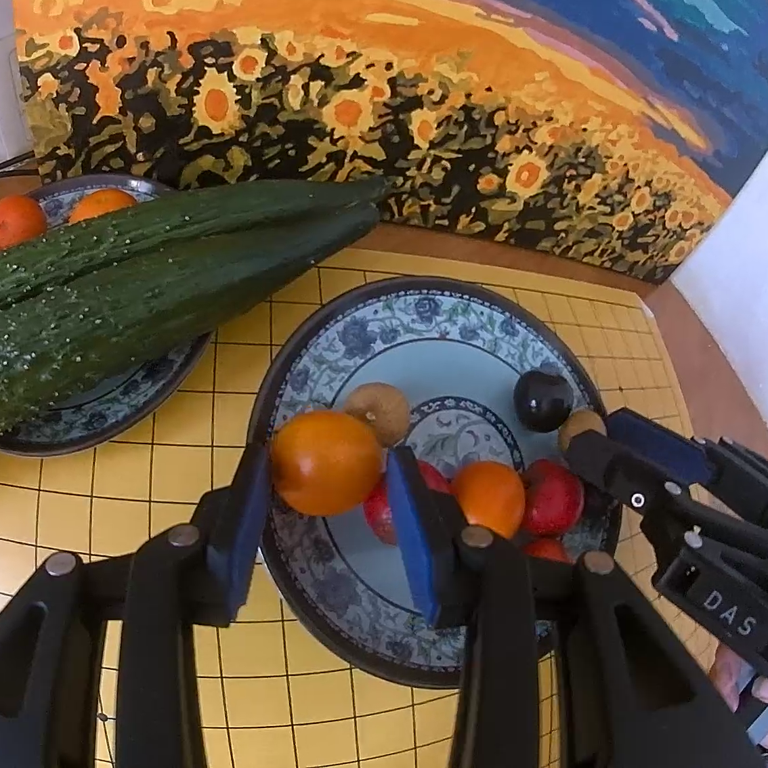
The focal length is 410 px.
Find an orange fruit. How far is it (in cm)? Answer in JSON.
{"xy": [326, 457], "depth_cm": 11.6}
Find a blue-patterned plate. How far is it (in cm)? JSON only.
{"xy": [450, 344], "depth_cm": 19.0}
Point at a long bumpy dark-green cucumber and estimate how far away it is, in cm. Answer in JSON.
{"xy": [63, 261], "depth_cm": 12.0}
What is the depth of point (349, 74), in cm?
15.7
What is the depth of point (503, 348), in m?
0.19
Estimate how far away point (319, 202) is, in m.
0.16
